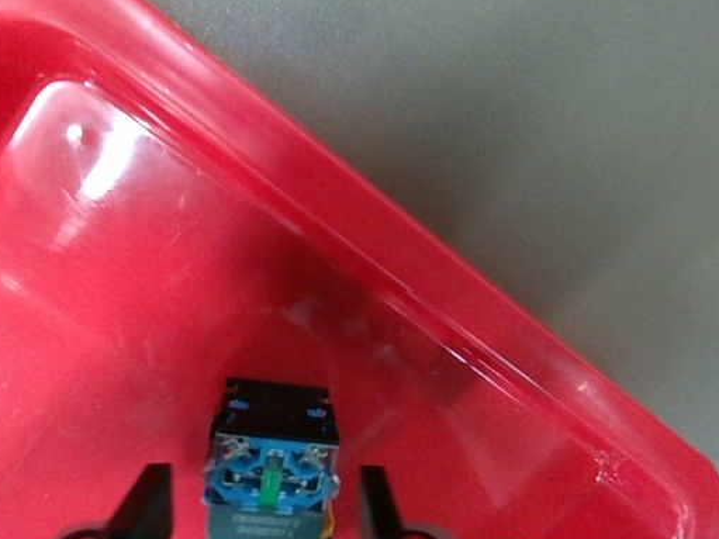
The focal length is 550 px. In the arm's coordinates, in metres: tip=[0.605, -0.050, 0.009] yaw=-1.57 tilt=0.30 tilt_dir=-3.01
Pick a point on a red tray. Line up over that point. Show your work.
Red tray: at (92, 231)
Where the gripper would land: (264, 492)
Error right in the picture ≈ -0.044 m
Error up in the picture ≈ 0.079 m
Picture right, in the arm's axes = (cos(yaw), sin(yaw)) = (cos(-1.57), sin(-1.57)) = (0.001, -1.000)
Picture up, in the arm's axes = (-sin(yaw), cos(yaw)) = (1.000, 0.001)
Move = error right · picture right + error up · picture up = -0.044 · (0.001, -1.000) + 0.079 · (1.000, 0.001) = (0.079, 0.044) m
Goal = tip + move = (0.605, -0.050) + (0.079, 0.044) = (0.684, -0.006) m
Distance to move = √(0.079² + 0.044²) = 0.090 m
Lined up before moving (within 0.02 m)? 0.090 ≥ 0.02, so no
